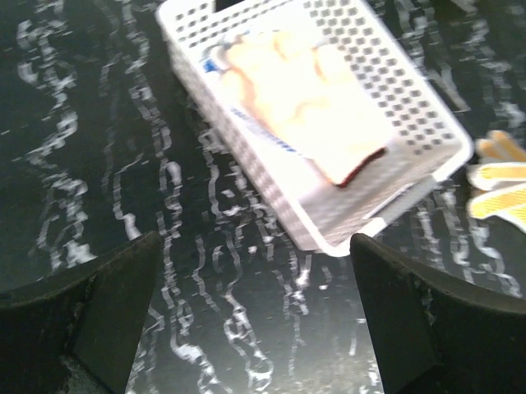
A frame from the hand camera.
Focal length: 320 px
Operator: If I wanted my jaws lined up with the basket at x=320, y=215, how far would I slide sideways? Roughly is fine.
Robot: right 0.07 m
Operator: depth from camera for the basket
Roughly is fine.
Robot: approx. 0.38 m
